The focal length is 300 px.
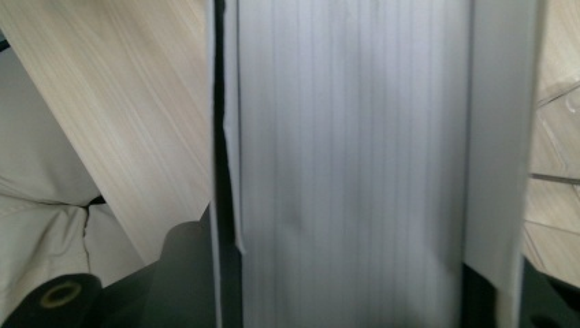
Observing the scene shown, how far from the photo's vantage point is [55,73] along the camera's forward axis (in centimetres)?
25.1

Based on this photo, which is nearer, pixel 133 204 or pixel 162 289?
pixel 162 289

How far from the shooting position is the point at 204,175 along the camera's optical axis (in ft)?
0.823

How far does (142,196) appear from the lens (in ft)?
0.829

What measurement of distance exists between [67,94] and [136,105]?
0.196ft

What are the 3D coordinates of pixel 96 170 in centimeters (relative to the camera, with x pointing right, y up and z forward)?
(-16.5, -0.6, 25.3)

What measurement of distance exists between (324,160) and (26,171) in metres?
0.403

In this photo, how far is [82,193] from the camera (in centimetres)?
37.6

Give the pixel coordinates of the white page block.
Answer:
(354, 164)

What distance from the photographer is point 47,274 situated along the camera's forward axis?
1.080ft

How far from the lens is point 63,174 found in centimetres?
35.3

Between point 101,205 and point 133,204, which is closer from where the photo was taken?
point 133,204

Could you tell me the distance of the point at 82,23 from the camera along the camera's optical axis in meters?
0.249

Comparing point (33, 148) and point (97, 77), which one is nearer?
point (97, 77)

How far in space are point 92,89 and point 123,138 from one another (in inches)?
1.95

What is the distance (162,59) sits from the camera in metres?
0.249

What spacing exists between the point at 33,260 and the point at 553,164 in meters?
0.520

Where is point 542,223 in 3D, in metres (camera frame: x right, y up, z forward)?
(0.214, -0.051, 0.249)
